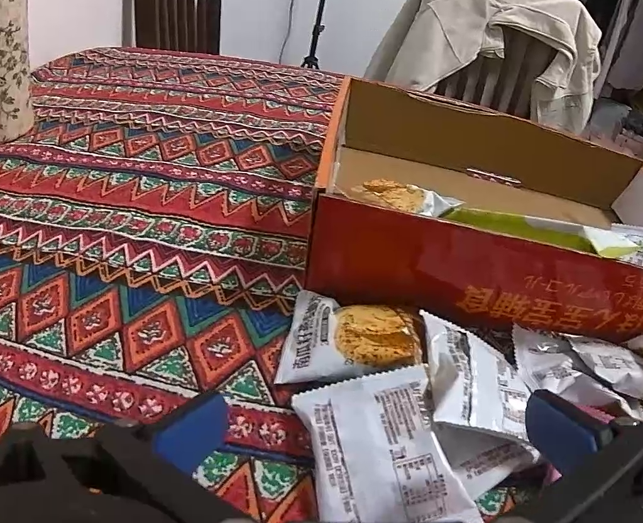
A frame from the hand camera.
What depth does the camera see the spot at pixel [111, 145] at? The camera is 387 mm from the spot at pixel [111, 145].
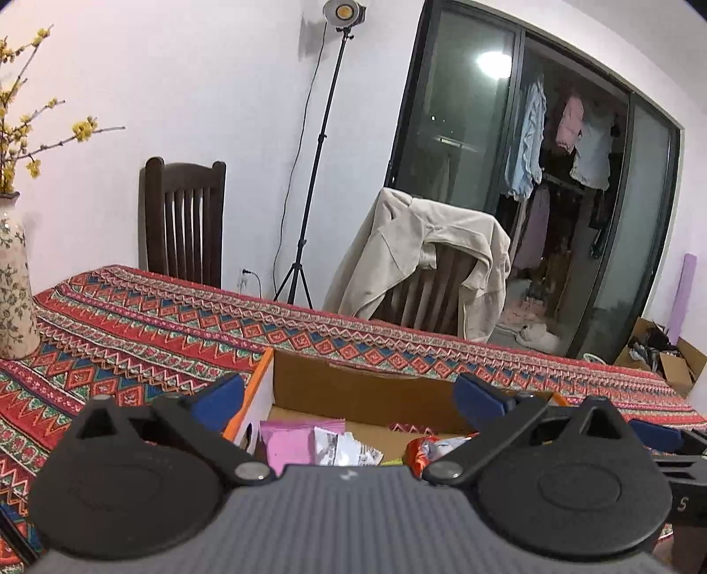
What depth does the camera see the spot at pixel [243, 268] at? The camera is 1412 mm from the spot at pixel [243, 268].
